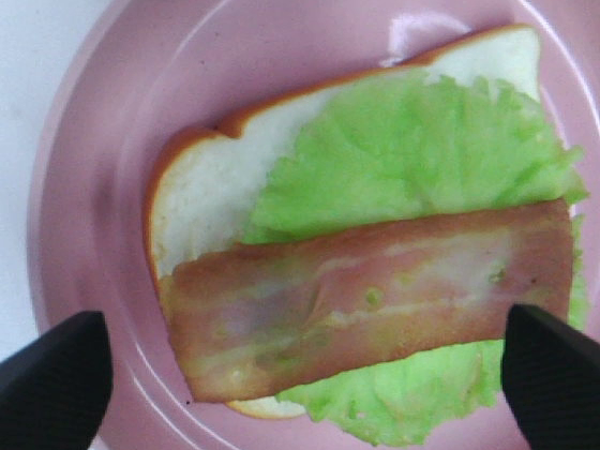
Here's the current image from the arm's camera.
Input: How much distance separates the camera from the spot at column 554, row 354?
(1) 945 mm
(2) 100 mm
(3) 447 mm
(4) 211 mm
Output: (2) 100 mm
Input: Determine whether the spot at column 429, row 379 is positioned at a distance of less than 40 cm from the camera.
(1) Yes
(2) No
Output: (1) Yes
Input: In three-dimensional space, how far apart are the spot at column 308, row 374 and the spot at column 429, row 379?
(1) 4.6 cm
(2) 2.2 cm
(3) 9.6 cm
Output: (1) 4.6 cm
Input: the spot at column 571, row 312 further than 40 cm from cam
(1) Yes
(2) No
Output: (2) No
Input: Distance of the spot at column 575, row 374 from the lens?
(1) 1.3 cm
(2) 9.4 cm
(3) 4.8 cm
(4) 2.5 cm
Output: (2) 9.4 cm
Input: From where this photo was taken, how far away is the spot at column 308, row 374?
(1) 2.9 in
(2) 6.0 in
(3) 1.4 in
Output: (2) 6.0 in
